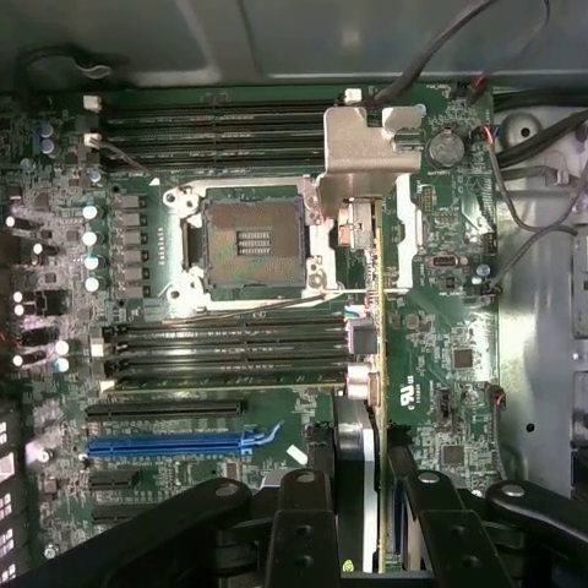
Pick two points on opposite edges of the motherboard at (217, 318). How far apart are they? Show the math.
Physical size ≈ 28.7 cm
Endpoints: (6, 328), (496, 307)
Size in the image = √((496 - 6)² + (328 - 307)²) = 490 px
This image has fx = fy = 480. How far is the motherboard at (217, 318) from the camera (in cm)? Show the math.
Depth = focal length × physical size / size in the image = 480 × 28.7 / 490 = 28.1 cm
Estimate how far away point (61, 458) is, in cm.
28.4
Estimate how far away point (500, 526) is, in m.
0.096
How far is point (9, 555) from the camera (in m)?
0.269
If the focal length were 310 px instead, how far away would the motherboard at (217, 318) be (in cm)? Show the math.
Depth = focal length × physical size / size in the image = 310 × 28.7 / 490 = 18.2 cm
